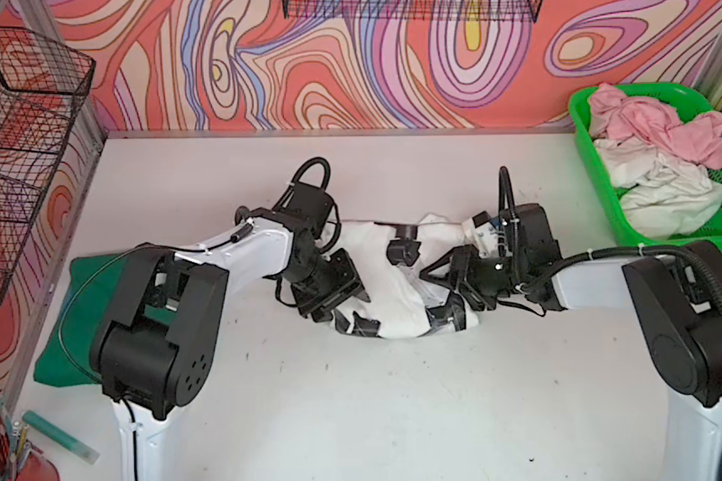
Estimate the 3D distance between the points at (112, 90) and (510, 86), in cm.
78.0
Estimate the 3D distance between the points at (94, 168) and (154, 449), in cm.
78.0
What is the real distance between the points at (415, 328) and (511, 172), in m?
0.280
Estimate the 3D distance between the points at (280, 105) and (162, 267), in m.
0.698
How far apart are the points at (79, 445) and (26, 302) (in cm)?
29.8
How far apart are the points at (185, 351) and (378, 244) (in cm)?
54.7
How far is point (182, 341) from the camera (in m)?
0.529
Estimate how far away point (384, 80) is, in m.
1.199
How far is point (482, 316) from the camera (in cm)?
95.4
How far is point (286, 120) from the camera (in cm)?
126.1
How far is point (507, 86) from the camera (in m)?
1.212
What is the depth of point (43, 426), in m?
0.850
